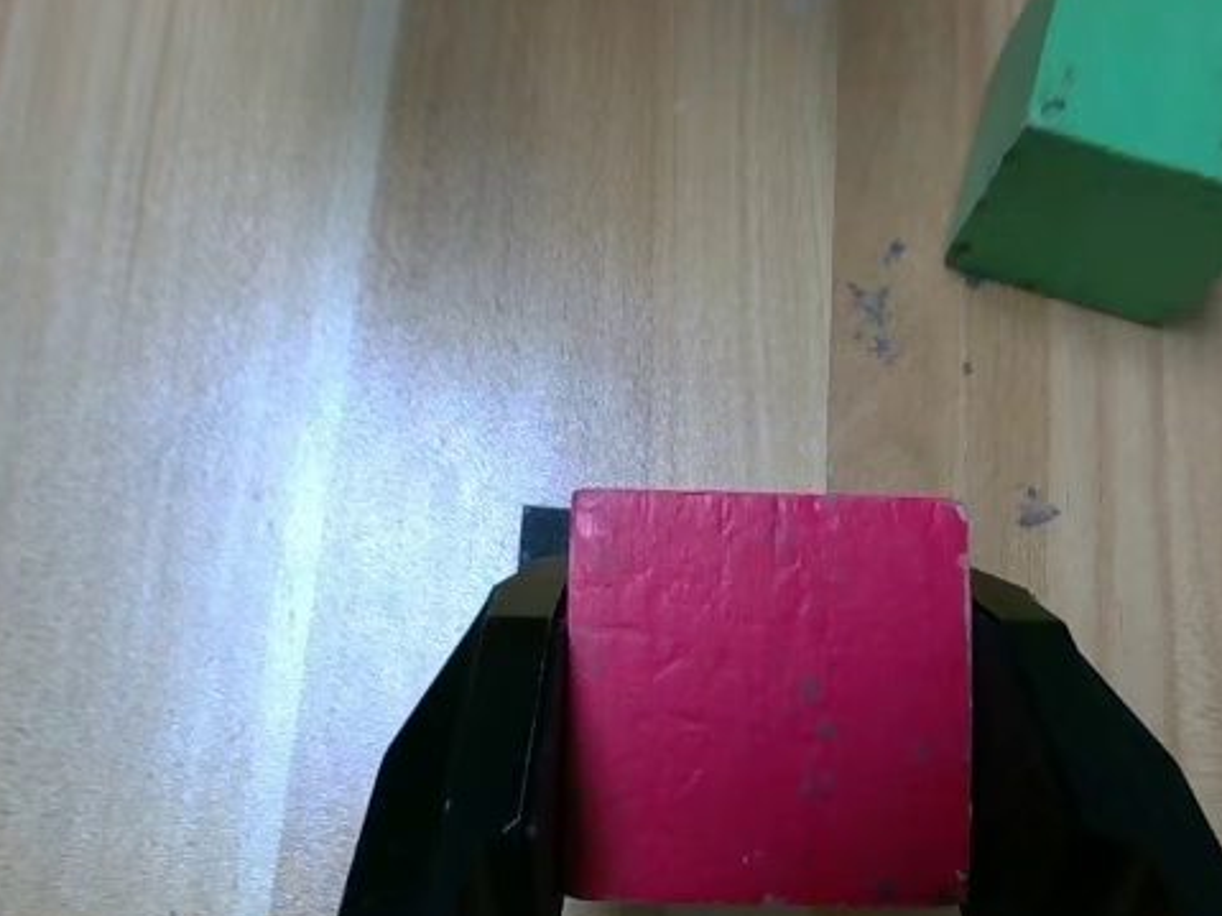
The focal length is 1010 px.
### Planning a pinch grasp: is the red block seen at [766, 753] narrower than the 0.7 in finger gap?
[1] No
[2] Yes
1

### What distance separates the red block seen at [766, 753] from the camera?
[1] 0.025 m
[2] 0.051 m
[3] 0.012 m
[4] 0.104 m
4

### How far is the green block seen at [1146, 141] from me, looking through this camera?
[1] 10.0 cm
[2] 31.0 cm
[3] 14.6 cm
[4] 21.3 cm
3

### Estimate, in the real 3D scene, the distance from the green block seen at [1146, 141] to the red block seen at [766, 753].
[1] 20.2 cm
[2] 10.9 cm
2

